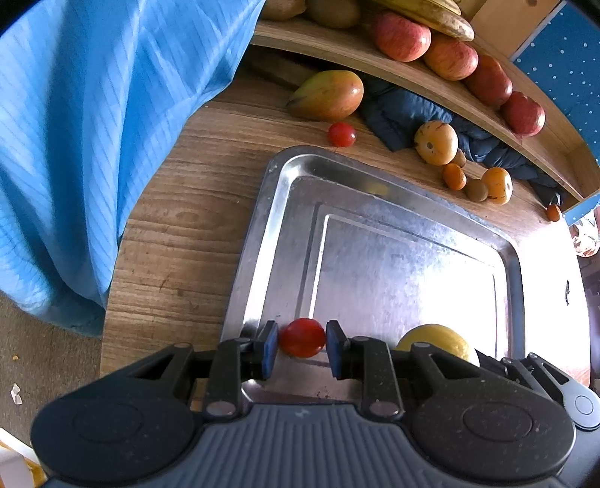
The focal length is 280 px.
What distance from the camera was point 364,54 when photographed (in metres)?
0.21

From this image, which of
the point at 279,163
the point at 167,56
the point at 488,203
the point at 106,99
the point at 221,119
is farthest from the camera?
the point at 488,203

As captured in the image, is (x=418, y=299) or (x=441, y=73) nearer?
(x=418, y=299)

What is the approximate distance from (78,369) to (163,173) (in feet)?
2.97

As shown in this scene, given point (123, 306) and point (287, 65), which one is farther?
point (287, 65)

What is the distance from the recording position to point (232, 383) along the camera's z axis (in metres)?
0.07

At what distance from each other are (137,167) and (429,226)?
9.73 inches

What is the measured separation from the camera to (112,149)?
4.34 inches

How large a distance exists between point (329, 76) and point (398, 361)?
23.8 cm

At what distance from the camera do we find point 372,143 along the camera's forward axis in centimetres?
26.3

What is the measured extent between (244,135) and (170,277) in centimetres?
13.7

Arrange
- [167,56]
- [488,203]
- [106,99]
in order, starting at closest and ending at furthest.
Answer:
[106,99] < [167,56] < [488,203]

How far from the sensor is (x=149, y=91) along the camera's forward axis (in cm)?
13.7

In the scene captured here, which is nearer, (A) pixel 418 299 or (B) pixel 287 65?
(A) pixel 418 299

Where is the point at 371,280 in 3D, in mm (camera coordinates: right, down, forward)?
(53, 16, 208)

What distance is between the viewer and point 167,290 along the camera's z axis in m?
0.16

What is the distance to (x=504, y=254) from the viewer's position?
0.866 ft

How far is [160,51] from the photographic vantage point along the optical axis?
0.418ft

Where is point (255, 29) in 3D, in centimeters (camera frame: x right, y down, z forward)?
(-4.3, -21.2, 18.7)

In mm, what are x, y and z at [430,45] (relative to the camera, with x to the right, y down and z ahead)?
(144, -241, 218)

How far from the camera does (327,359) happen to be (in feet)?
0.58

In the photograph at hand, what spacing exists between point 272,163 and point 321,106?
0.08 metres

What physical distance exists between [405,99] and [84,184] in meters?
0.29
